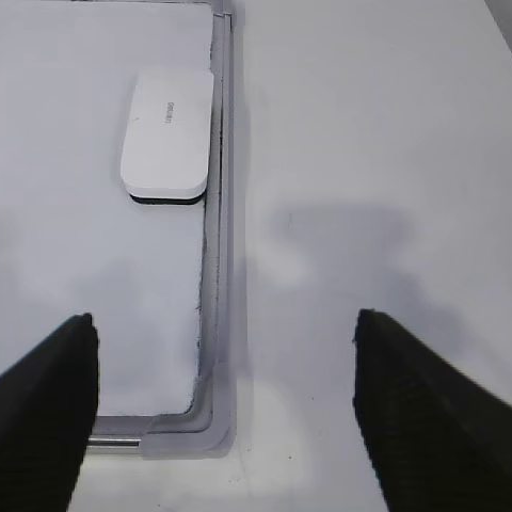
1. Approach-axis distance from fingertips to the white glossy eraser, please.
approx. 262 mm
2. Should the hand be moved left or right to match up with the white glossy eraser?
left
